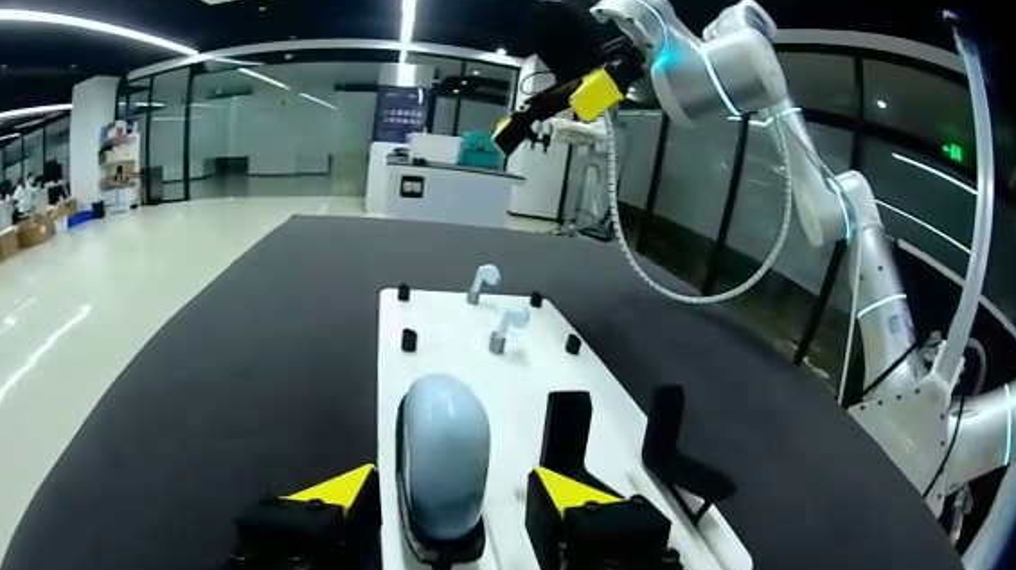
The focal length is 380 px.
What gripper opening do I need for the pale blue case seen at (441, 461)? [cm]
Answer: 2.4
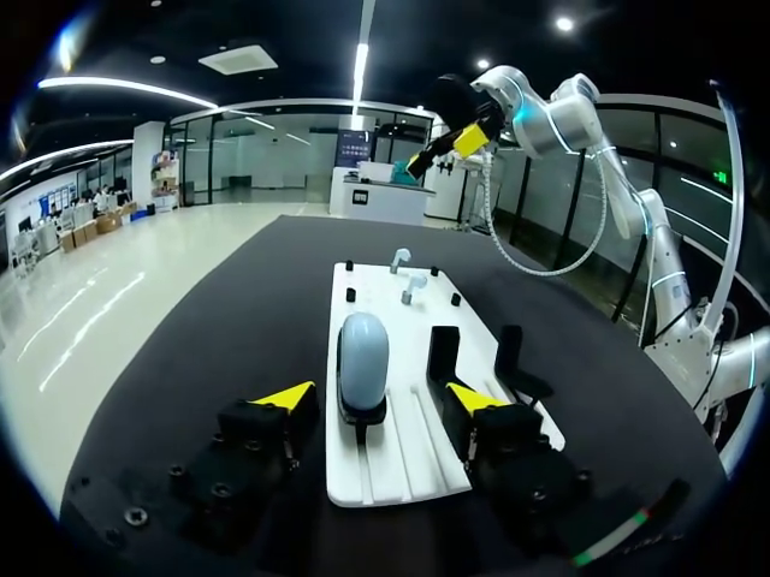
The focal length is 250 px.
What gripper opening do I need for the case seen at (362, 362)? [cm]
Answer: 2.4
